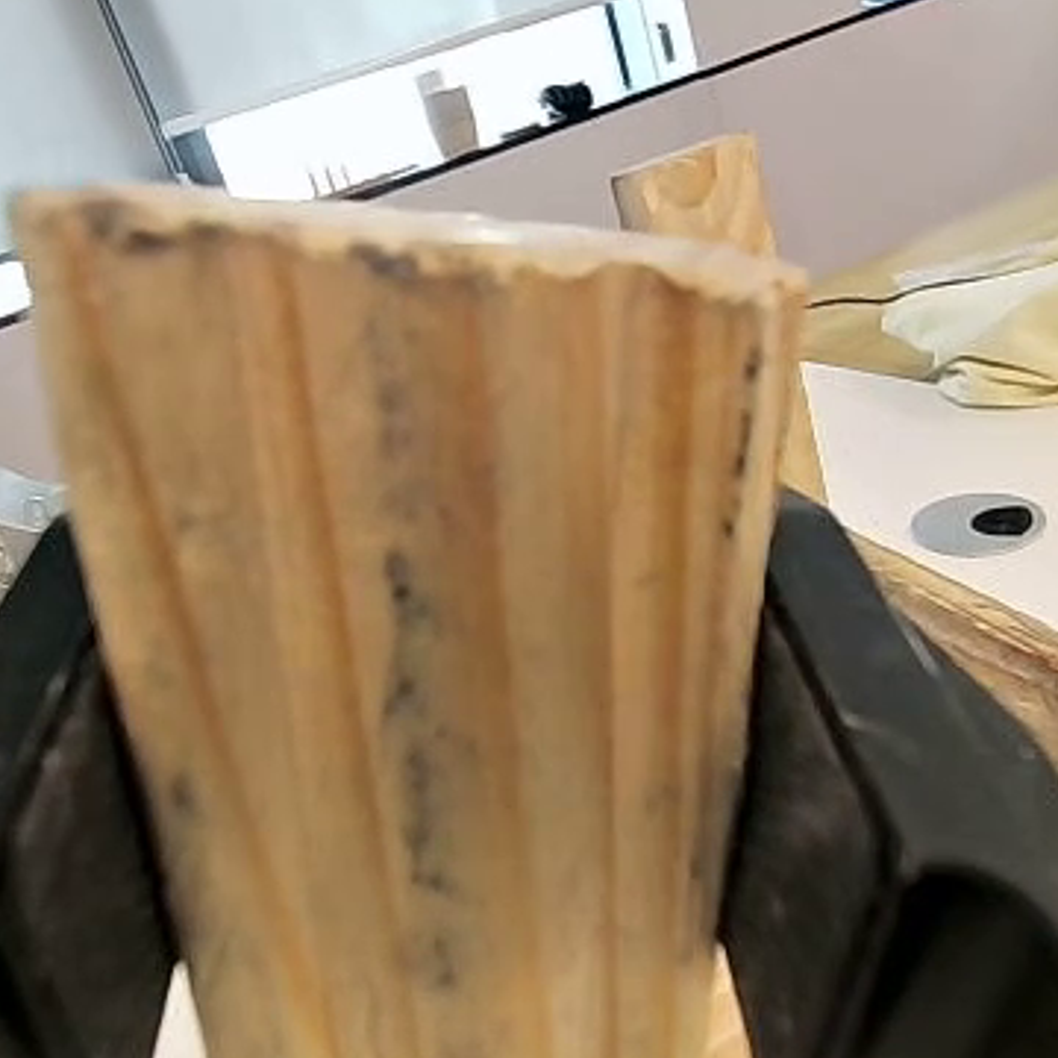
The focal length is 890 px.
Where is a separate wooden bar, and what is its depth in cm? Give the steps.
Pixel: (427, 480)
Edges: (105, 643), (746, 699)
Size in the image = sqrt((746 - 105)^2 + (699 - 643)^2) = 643 px
True size ≈ 4.5 cm
Depth = focal length * true size / size in the image = 890 * 4.5 / 643 = 6.2 cm
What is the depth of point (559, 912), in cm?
6.6
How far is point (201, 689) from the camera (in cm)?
6.1
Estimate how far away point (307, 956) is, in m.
0.07
